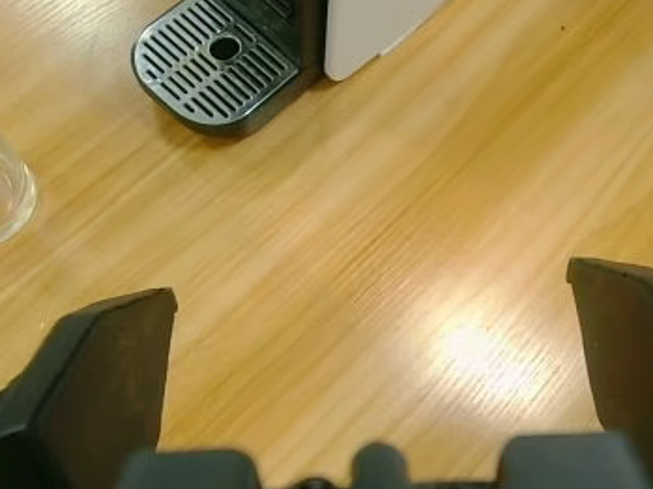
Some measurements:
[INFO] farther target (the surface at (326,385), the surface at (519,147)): the surface at (519,147)
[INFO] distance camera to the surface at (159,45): 36.2 cm
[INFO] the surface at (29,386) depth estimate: 8.0 cm
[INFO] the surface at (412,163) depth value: 37.3 cm
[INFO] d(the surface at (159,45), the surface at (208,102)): 4.7 cm
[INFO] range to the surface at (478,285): 34.2 cm
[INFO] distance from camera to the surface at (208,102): 35.0 cm
